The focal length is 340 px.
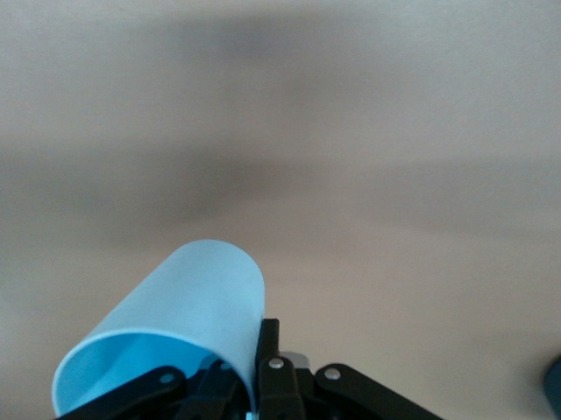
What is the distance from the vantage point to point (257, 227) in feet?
1.150

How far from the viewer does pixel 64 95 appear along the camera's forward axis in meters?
0.306

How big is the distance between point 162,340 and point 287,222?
0.612 ft

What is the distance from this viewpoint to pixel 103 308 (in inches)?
18.28

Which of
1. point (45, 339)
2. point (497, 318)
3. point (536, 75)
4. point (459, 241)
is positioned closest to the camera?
point (536, 75)

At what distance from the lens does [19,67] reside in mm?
298

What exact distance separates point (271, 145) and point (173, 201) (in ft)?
0.406

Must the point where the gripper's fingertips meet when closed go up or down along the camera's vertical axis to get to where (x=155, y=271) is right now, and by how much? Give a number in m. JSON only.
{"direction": "up", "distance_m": 0.032}

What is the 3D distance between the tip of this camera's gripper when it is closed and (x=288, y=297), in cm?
23.8

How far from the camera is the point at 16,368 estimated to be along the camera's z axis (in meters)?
0.594

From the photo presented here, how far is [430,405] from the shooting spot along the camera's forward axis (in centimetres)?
47.0

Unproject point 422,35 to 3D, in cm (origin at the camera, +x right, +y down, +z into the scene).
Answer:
(10.0, -12.5, 23.9)

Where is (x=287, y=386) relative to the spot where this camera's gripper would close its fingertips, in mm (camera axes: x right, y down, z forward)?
(12, -7, -63)

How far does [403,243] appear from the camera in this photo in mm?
334

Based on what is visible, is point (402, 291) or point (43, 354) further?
point (43, 354)

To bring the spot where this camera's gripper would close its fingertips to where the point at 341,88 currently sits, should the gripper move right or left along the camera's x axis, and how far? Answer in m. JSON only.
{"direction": "right", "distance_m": 0.057}

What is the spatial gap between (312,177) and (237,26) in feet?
0.450

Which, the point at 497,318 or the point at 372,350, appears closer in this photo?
the point at 497,318

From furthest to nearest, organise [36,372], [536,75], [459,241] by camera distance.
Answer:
[36,372], [459,241], [536,75]

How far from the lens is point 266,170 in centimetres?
31.5

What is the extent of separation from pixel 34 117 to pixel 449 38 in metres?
0.367

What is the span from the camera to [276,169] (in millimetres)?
313

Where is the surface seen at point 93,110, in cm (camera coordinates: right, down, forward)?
(-17.4, -9.3, 30.9)

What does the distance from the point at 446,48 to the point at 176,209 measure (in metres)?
0.280

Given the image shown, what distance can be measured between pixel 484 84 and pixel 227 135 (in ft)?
0.680

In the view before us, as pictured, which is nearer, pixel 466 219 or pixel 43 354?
pixel 466 219

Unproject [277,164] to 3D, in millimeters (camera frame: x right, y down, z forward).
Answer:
(-5, -42, 310)
